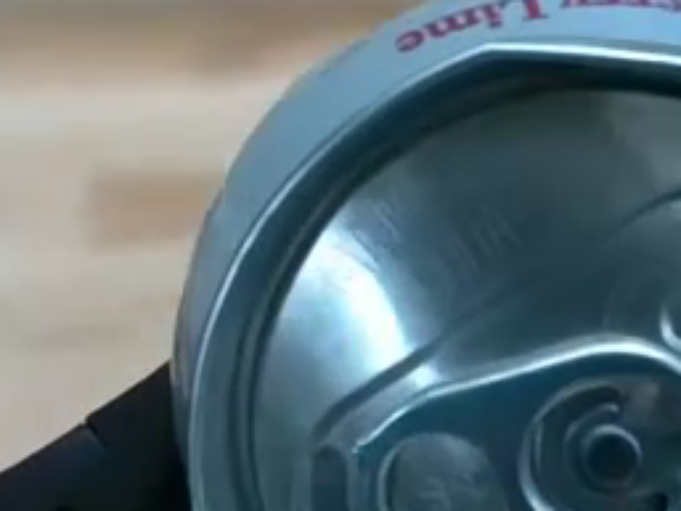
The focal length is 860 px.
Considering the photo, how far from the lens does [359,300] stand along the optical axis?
72 mm

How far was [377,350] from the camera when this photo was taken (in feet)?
0.237

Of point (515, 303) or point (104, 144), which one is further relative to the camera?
point (104, 144)

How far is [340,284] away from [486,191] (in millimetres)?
14

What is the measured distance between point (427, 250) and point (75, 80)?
0.781 ft

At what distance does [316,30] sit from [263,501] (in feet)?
0.820

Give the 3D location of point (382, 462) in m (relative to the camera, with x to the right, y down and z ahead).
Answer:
(0.004, 0.017, 0.072)

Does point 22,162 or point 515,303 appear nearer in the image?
point 515,303

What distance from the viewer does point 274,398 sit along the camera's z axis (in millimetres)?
72

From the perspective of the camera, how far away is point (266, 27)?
11.69 inches

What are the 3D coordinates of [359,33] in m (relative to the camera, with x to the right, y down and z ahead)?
(0.007, -0.079, 0.302)

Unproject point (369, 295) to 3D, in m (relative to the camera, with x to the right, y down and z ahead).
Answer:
(0.003, 0.003, 0.072)

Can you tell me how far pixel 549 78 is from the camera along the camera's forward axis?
69mm

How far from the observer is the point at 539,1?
74 mm

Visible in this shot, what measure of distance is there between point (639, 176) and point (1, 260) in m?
0.240

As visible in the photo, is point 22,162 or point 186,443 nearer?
point 186,443

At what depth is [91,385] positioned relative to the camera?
0.894 ft

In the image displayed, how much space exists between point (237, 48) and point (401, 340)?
239 millimetres

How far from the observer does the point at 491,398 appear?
70 millimetres

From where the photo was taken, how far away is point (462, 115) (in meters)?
0.071
